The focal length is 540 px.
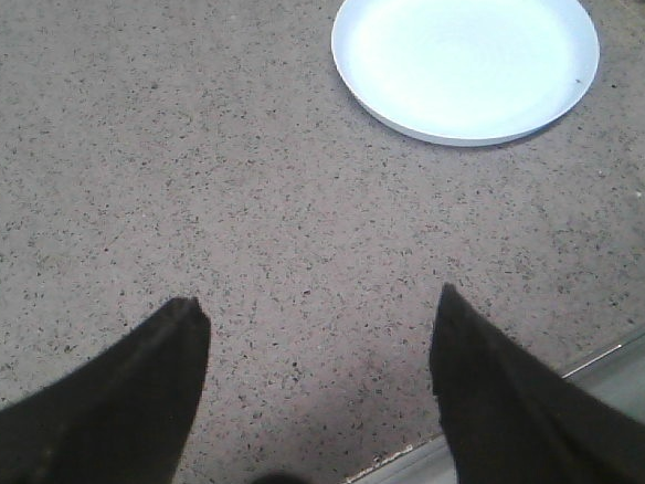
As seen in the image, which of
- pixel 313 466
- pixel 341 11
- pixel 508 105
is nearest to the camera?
pixel 313 466

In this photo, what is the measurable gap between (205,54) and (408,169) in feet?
0.603

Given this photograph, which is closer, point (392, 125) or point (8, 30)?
point (392, 125)

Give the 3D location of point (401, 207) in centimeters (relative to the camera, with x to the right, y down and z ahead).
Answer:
(4.9, -2.2, 33.8)

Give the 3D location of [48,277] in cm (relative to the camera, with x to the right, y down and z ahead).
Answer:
(-16.5, 2.1, 32.9)

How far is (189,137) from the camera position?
14.70 inches

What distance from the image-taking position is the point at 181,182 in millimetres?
356

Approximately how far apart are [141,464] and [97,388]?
0.057ft

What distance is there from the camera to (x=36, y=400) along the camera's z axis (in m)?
0.076

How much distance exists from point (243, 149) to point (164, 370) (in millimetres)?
283

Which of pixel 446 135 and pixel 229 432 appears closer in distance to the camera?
pixel 229 432

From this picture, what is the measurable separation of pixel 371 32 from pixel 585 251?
220mm

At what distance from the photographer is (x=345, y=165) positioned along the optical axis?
35.5 cm

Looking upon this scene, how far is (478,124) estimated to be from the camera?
361 millimetres

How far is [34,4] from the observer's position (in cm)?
44.8

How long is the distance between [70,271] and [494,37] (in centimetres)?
33.4

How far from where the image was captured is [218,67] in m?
0.402

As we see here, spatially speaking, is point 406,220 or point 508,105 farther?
point 508,105

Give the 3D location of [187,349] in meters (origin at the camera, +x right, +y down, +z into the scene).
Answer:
(-0.026, 0.021, 0.107)

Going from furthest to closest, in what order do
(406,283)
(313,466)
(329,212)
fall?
1. (329,212)
2. (406,283)
3. (313,466)

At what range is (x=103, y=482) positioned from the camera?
78 mm

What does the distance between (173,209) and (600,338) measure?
0.850ft

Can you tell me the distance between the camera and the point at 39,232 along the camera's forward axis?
344 millimetres
